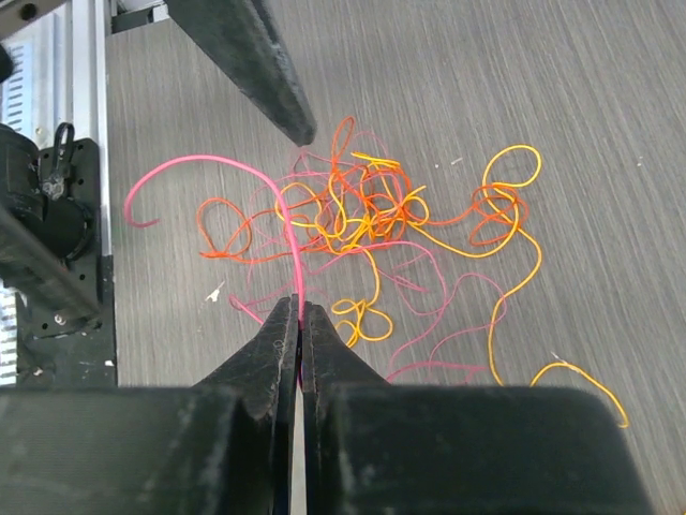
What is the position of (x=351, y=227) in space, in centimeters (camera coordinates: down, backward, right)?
(-2.6, -41.3, 0.6)

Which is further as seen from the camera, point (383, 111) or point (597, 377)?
point (383, 111)

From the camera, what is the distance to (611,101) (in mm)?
414

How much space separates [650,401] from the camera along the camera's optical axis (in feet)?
1.156

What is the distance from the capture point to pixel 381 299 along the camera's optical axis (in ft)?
1.295

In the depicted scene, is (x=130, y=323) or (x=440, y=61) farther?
(x=440, y=61)

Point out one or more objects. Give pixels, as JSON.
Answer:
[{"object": "red cable", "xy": [220, 159]}]

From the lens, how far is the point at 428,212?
0.409m

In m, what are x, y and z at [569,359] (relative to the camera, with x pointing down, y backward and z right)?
(0.078, -0.366, 0.173)

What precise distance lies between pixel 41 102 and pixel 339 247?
379 millimetres

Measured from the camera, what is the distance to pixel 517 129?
0.418 metres

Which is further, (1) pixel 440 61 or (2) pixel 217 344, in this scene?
(1) pixel 440 61

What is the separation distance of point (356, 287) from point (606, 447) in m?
0.366

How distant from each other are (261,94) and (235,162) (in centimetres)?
29.6

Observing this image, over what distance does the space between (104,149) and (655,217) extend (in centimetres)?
51.1

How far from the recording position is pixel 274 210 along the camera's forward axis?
1.398ft

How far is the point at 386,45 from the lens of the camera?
1.497 ft

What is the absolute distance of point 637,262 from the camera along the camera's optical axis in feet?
1.241
